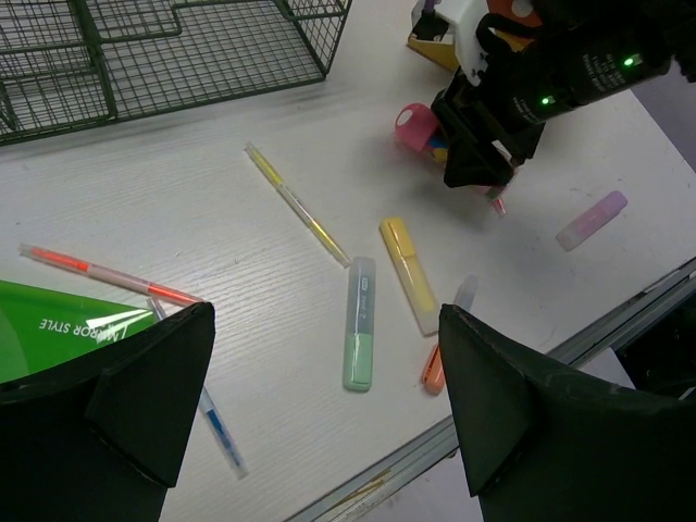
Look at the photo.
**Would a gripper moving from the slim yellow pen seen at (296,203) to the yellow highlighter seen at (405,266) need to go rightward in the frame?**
yes

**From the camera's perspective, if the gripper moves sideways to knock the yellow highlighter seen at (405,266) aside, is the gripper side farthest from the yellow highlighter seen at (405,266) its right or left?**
left

